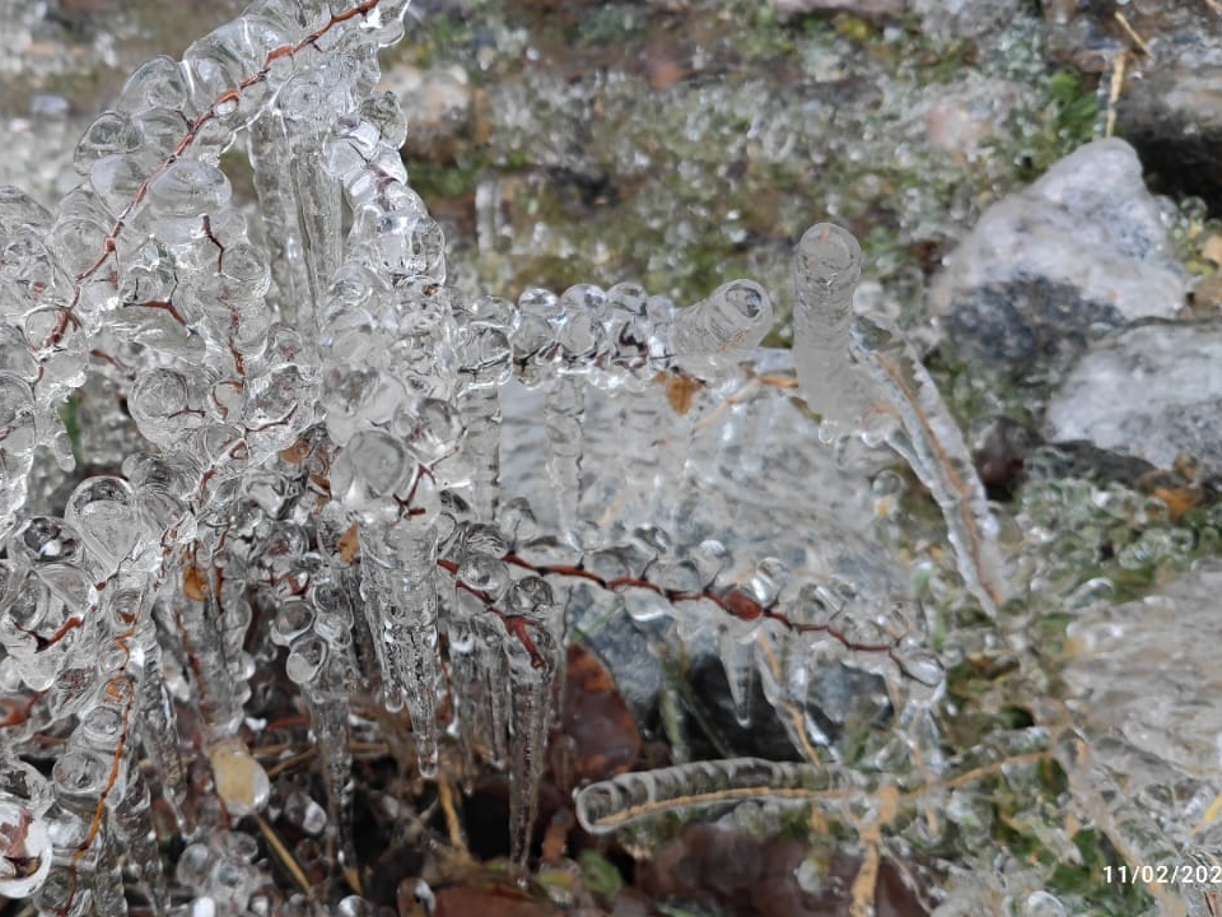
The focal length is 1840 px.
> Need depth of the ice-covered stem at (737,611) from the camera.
Somewhere near 0.366 m.
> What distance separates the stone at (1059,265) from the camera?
I'd say 0.469 m.
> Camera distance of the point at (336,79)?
I'd estimate 0.368 m.
